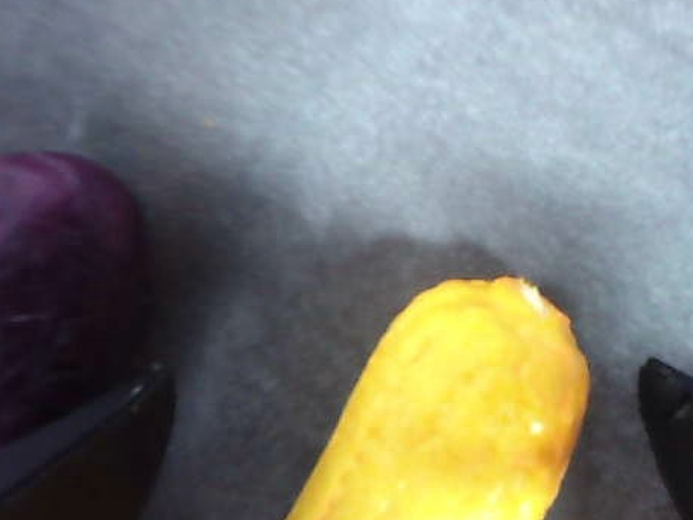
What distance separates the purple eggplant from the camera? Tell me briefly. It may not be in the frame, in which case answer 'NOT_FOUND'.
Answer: Looks like 135 mm.
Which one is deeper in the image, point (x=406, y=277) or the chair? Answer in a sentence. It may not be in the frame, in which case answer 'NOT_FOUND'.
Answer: NOT_FOUND
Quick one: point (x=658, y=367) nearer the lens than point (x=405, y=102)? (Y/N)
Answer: Y.
